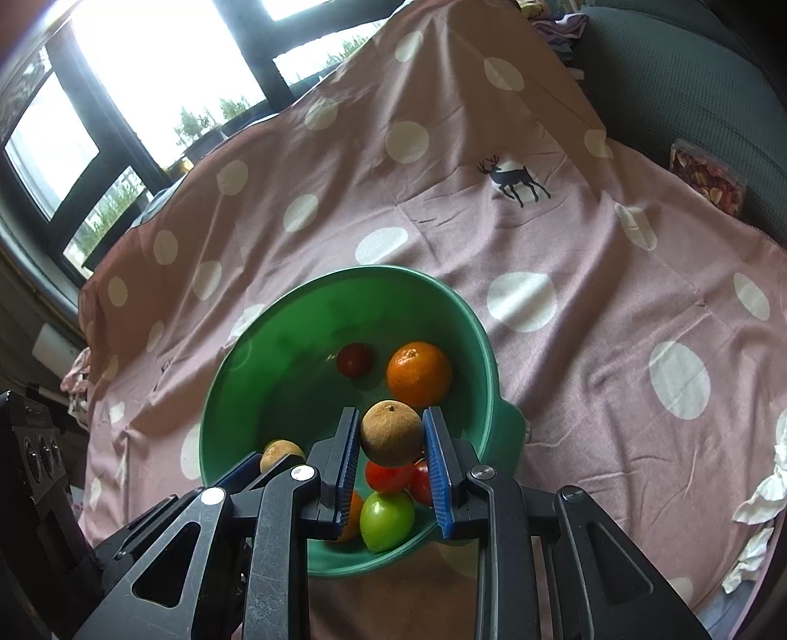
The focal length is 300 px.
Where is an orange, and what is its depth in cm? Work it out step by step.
Pixel: (419, 372)
Opposite edges: (390, 358), (449, 391)
Apparent span = √((449 - 390)² + (391 - 358)²) = 68 px
Actual span ≈ 4.6 cm
Depth = focal length × actual span / apparent span = 300 × 4.6 / 68 = 20.3 cm
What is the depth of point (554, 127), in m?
0.31
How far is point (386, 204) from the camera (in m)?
0.40
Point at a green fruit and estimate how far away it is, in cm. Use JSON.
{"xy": [386, 520], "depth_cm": 15.2}
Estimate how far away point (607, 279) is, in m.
0.22
